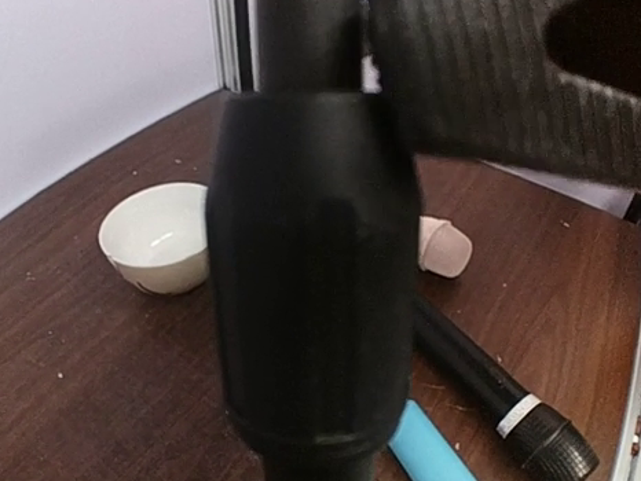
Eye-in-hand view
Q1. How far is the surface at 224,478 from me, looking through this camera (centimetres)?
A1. Approximately 27.6 cm.

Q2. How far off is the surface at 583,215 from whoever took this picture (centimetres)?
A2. Approximately 50.4 cm.

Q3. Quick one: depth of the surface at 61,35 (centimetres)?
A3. Approximately 52.3 cm.

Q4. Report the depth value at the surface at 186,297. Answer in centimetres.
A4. Approximately 40.4 cm.

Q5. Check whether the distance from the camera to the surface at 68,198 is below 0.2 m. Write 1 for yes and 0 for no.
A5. 0

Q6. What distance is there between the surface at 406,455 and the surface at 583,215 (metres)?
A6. Approximately 0.394 m.

